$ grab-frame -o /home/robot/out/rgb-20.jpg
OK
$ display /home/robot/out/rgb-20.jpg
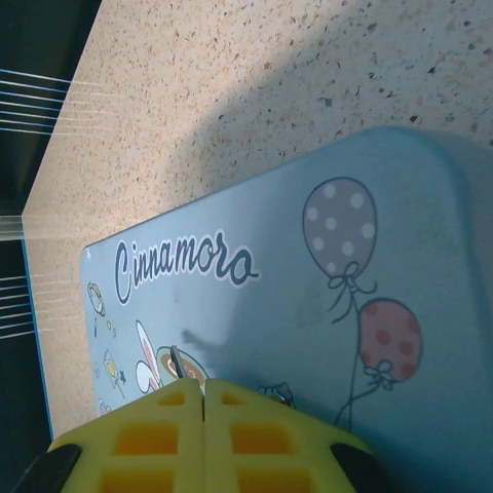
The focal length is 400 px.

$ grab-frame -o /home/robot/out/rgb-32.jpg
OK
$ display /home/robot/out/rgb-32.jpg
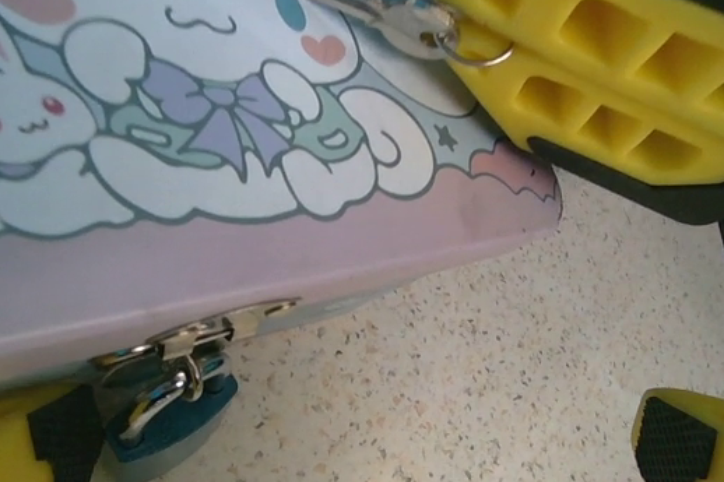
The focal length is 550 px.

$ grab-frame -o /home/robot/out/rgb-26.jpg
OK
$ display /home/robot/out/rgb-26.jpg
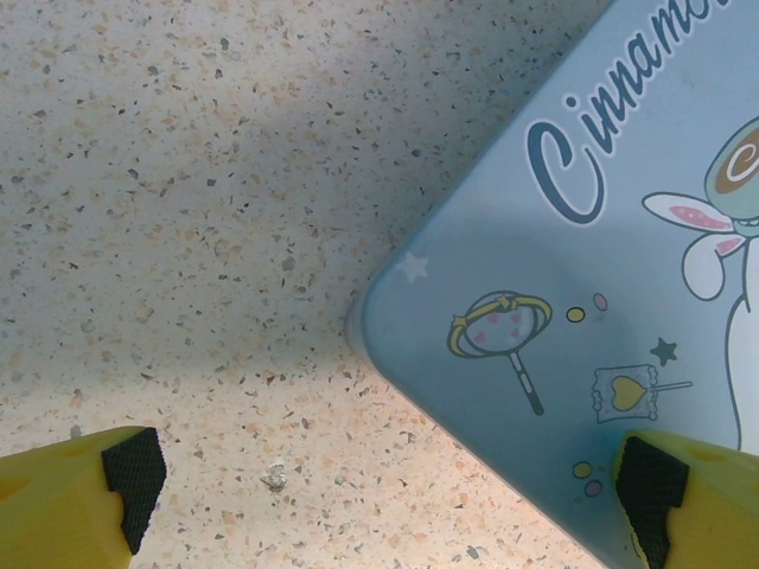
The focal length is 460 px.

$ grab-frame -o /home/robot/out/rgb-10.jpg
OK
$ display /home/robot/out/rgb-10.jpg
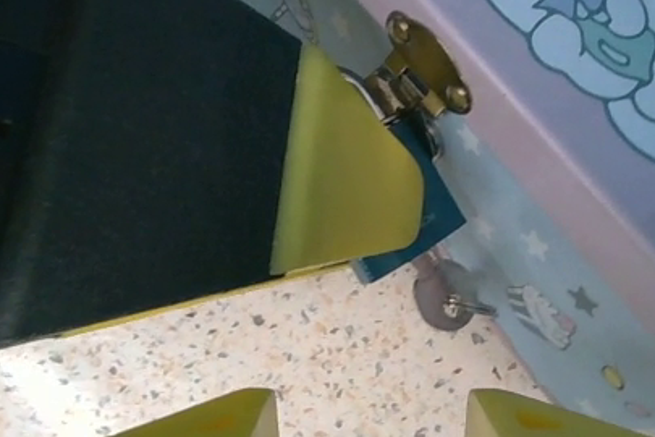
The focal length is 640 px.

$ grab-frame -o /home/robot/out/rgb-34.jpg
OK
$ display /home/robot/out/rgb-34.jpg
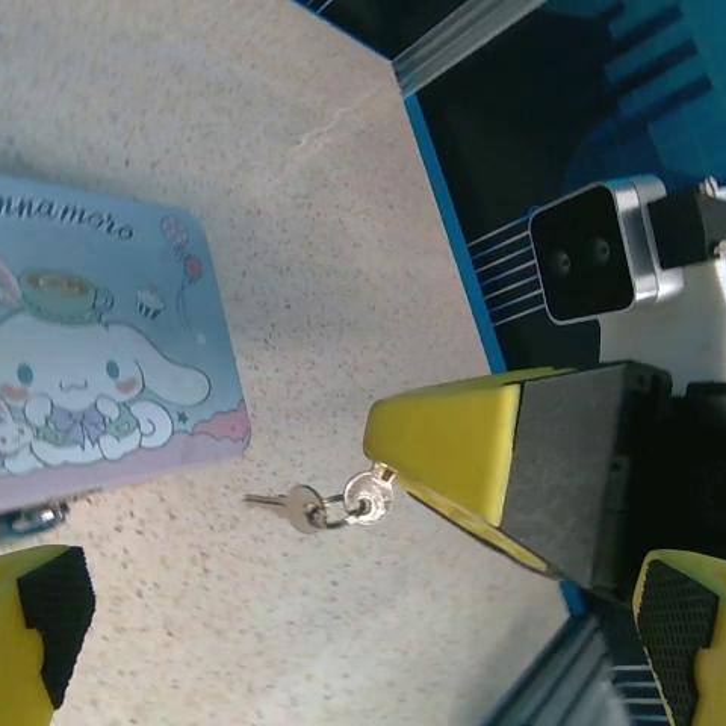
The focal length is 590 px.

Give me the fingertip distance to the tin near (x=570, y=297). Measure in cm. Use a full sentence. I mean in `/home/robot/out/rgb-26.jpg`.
The tin near (x=570, y=297) sits 4.9 cm from the gripper's fingertips.
